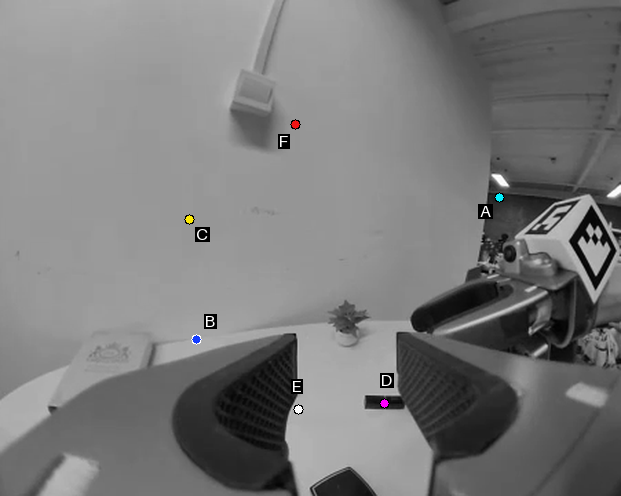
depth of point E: 32 cm
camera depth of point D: 31 cm
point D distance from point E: 15 cm
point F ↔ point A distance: 572 cm
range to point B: 49 cm
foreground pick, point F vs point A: Point F
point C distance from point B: 29 cm
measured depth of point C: 44 cm
